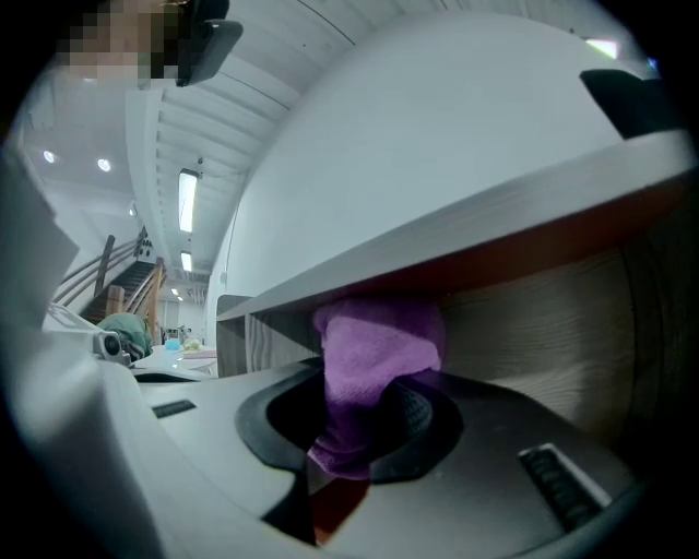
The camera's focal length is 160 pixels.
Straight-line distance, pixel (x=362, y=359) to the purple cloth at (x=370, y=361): 0.4 cm.
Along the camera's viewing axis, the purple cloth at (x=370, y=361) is 7.4 cm out.
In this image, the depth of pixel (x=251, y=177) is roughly 122.7 cm.
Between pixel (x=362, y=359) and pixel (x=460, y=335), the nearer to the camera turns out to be pixel (x=362, y=359).
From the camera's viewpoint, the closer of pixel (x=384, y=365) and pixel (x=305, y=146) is pixel (x=384, y=365).
